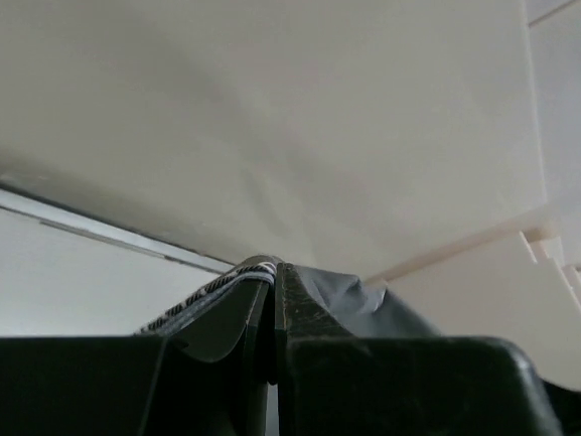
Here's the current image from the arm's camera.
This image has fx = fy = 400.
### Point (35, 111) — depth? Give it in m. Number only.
0.381

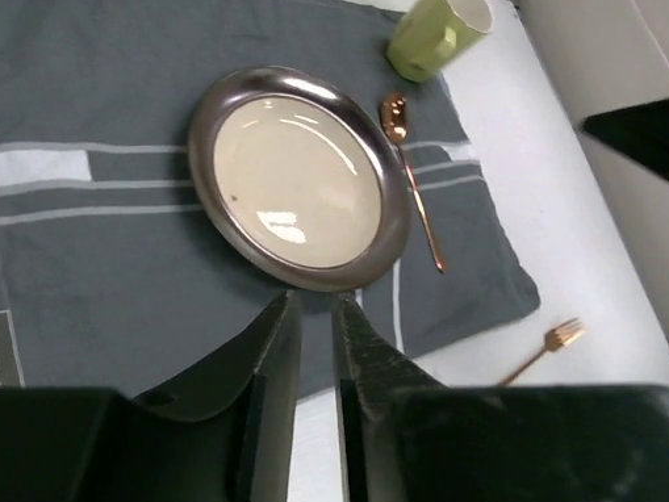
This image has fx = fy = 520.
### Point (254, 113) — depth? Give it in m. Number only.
0.465

